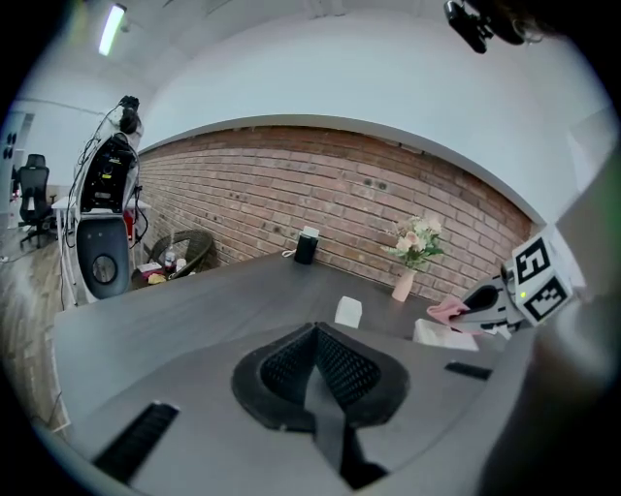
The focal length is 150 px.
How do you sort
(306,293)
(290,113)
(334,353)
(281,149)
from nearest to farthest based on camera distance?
(334,353), (306,293), (290,113), (281,149)

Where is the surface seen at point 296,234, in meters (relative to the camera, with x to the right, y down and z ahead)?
(-0.081, -0.071, 0.750)

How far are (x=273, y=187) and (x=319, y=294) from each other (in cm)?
64.2

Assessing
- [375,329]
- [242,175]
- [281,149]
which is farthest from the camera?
[242,175]

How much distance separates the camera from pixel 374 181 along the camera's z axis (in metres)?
0.625

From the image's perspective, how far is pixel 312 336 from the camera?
0.325ft

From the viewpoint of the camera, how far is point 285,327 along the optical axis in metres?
0.231

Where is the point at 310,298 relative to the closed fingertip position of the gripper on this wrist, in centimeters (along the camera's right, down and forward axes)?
(-1.3, 7.6, 25.3)

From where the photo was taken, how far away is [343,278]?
1.935ft

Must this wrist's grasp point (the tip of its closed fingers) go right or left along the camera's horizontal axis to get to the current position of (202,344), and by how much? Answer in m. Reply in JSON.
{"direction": "left", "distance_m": 0.155}

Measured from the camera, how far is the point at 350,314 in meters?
0.268

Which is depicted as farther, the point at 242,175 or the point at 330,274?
the point at 242,175

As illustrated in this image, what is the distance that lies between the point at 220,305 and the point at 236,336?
0.254ft

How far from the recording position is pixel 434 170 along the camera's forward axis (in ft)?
1.759

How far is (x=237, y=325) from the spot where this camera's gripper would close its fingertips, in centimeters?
17.7

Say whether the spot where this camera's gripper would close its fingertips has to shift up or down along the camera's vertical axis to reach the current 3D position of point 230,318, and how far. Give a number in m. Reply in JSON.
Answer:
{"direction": "down", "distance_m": 0.065}

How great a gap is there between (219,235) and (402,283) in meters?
1.071

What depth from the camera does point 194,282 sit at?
26.2 centimetres

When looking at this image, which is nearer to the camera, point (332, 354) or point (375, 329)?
point (332, 354)

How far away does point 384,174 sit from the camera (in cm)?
60.7

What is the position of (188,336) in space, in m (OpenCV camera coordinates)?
(-0.170, 0.122, 0.147)

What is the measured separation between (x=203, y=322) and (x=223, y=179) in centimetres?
99.1

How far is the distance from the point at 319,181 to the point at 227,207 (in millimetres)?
616

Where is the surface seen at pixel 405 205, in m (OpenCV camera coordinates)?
(0.431, -0.199, 0.599)

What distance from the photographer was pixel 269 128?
2.408 ft

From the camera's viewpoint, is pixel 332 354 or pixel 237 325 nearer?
pixel 332 354

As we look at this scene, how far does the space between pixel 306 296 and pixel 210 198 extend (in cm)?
102.1
